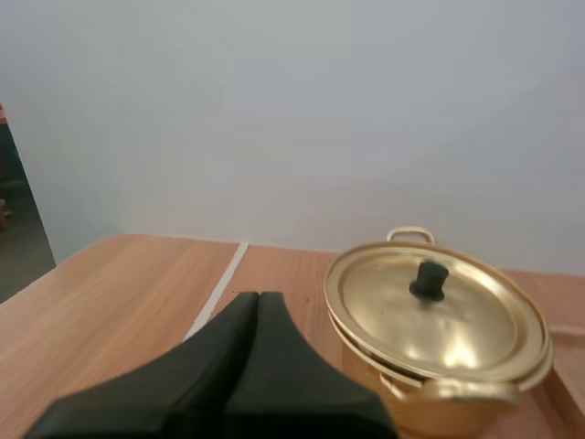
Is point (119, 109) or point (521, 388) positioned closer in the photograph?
point (521, 388)

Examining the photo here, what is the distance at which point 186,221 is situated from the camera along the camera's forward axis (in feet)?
1.73

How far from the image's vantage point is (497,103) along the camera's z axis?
0.40 meters

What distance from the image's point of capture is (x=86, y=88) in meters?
0.46

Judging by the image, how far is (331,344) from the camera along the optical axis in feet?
1.12

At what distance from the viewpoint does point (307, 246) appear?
512mm

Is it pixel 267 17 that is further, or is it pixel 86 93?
pixel 86 93

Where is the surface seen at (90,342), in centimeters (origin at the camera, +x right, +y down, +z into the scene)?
(-19.4, 11.5, 32.8)

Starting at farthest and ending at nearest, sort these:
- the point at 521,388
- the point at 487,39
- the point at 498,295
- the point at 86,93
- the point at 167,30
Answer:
the point at 86,93, the point at 167,30, the point at 487,39, the point at 498,295, the point at 521,388

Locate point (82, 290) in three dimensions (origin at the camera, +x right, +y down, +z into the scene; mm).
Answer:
(-247, 82, 402)

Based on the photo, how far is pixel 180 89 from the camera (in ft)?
1.47

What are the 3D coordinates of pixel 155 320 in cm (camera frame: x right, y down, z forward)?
(-14.5, 10.4, 36.0)

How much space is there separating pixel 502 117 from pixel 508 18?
101 millimetres

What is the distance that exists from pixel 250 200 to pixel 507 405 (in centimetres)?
38.0

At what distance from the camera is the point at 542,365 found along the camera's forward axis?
0.23 meters

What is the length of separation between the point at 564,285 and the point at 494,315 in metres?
0.25

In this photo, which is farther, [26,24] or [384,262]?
[26,24]

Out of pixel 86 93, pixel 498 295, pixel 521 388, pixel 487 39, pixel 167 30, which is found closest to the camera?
pixel 521 388

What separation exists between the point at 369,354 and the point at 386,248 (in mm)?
138

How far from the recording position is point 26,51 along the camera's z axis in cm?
45.5

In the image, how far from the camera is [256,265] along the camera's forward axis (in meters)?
0.47

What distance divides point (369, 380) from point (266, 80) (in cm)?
34.4

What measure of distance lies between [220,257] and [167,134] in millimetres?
180
